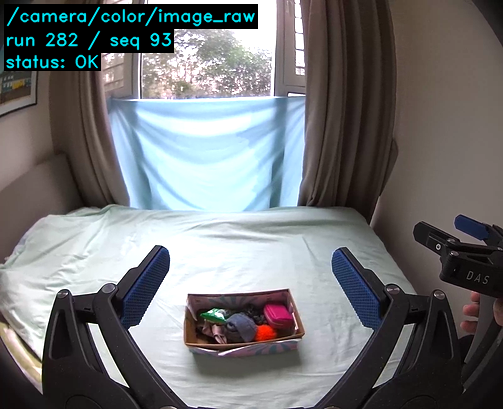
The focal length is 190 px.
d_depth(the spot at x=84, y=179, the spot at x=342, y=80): 191 mm
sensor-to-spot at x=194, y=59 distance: 926 mm
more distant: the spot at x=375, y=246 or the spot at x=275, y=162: the spot at x=275, y=162
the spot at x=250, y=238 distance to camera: 867 mm
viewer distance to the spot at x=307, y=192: 1009 mm
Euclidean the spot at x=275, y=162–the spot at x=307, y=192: 269 mm
